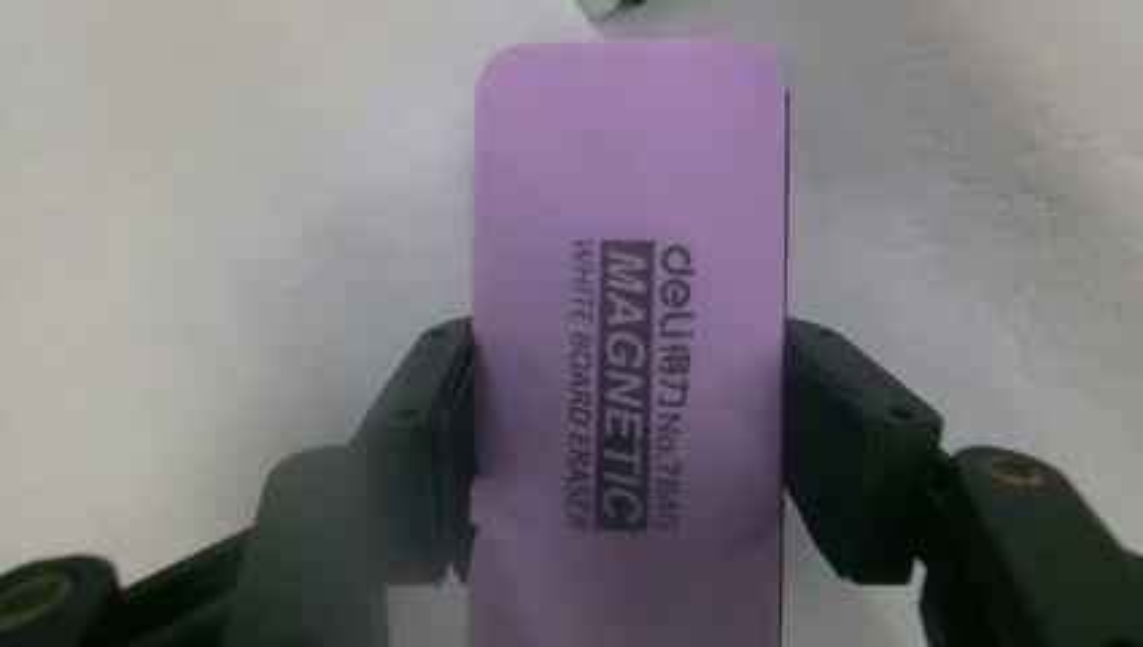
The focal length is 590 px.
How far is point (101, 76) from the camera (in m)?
0.14
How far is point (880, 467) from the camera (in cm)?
6.9
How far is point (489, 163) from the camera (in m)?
0.09
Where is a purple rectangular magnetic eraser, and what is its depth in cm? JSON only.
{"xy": [629, 289], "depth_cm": 8.6}
